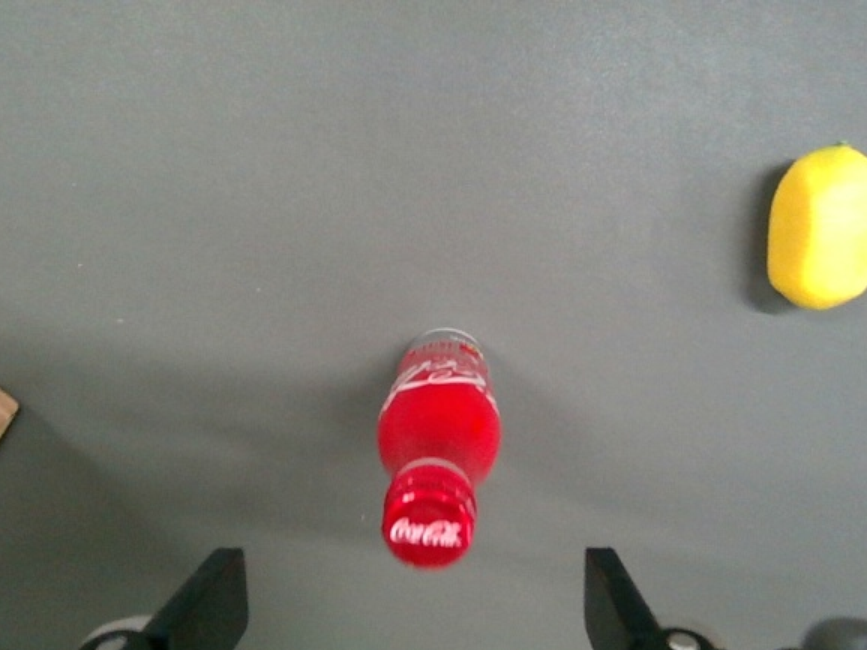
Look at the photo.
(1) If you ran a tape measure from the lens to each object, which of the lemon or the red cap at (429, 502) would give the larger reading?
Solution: the lemon
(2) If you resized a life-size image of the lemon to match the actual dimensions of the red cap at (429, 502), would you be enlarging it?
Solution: no
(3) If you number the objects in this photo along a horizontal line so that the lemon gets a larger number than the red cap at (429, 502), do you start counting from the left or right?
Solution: left
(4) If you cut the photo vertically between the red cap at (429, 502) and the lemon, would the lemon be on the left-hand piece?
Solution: no
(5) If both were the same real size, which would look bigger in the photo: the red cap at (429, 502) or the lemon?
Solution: the red cap
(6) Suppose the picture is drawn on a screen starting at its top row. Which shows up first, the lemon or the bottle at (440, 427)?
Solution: the lemon
